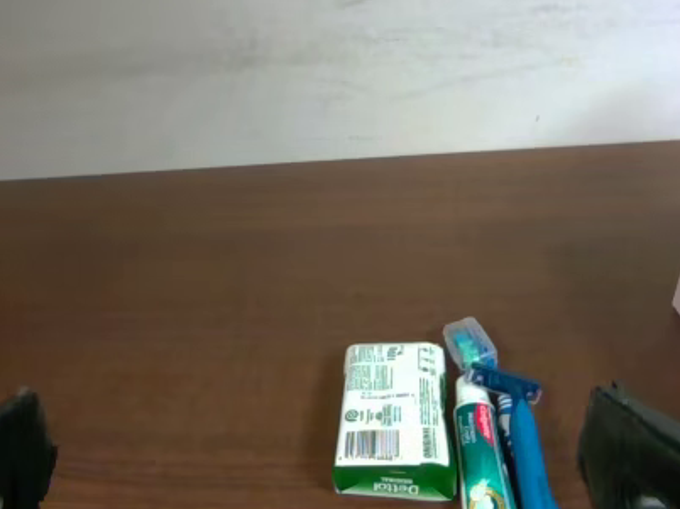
> How far from the tips of my gripper is the toothpaste tube @ (x=474, y=432)?
Around 201 mm to the toothpaste tube @ (x=474, y=432).
